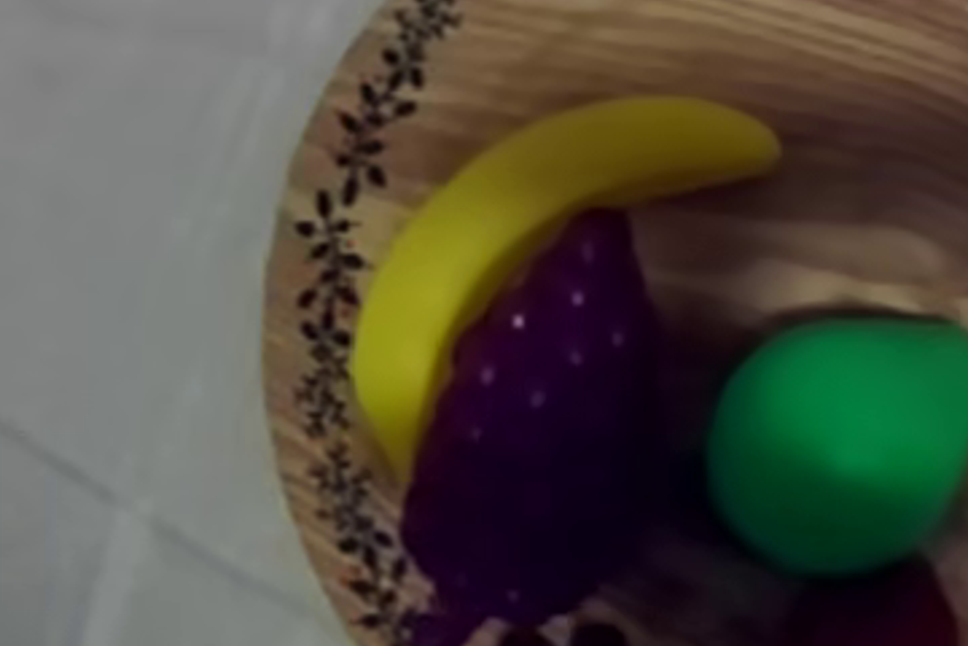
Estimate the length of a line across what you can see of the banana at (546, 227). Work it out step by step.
True size: about 12.4 cm
Edges: (356, 390), (696, 101)
Apparent size = sqrt((696 - 356)^2 + (390 - 101)^2) = 446 px
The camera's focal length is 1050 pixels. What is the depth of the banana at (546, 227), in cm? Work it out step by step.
Depth = focal length * true size / apparent size = 1050 * 12.4 / 446 = 29.2 cm
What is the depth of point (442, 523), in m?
0.272
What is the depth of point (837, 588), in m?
0.261
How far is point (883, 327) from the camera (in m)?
0.247
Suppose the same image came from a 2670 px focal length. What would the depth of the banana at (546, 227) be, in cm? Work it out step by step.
Depth = focal length * true size / apparent size = 2670 * 12.4 / 446 = 74.2 cm
